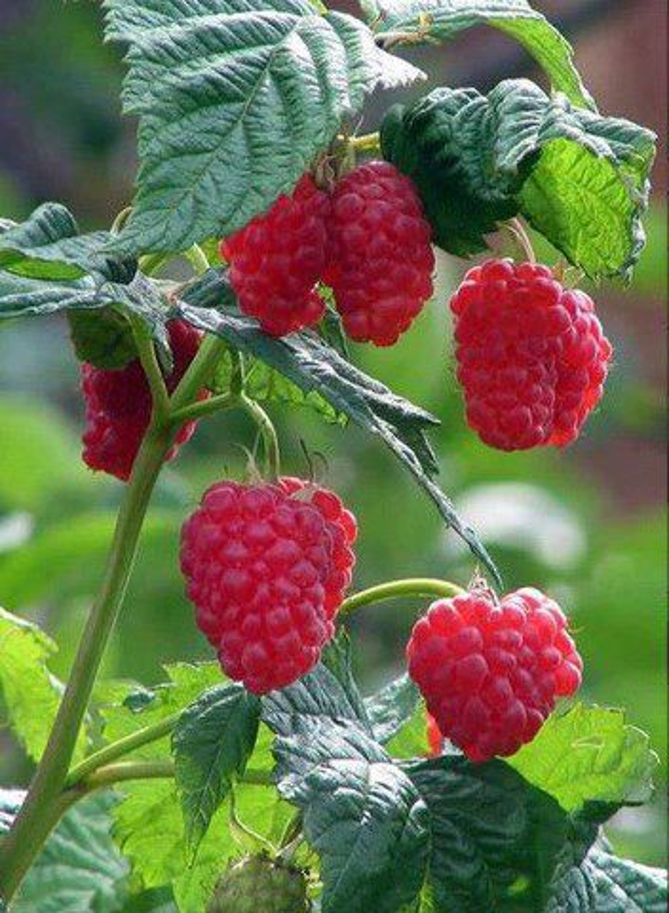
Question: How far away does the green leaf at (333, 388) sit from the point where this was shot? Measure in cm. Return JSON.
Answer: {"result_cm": 43.8}

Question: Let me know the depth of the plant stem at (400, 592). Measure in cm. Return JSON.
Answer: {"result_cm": 48.8}

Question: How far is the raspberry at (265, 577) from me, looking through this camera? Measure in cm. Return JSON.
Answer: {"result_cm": 45.2}

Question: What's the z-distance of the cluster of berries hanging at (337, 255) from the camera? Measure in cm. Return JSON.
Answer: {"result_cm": 44.8}

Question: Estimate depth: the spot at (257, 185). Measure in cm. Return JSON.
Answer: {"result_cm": 42.4}

